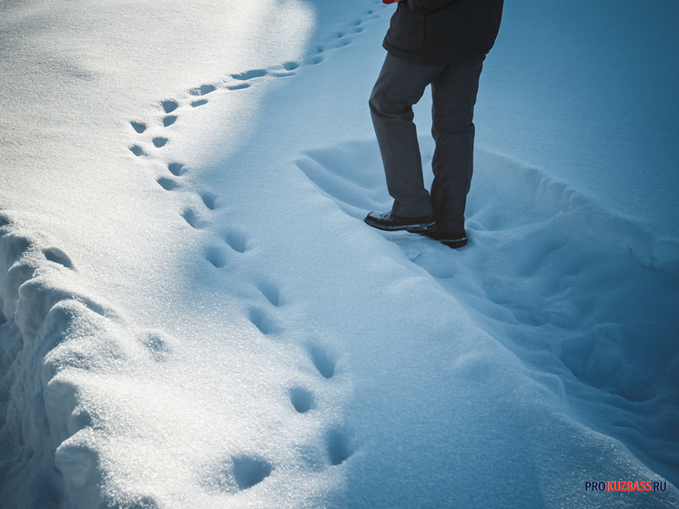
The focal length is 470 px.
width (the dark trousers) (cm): 37
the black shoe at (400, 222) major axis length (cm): 30
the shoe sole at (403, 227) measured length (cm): 29
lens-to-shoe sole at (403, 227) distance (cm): 194
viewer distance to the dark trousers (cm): 187
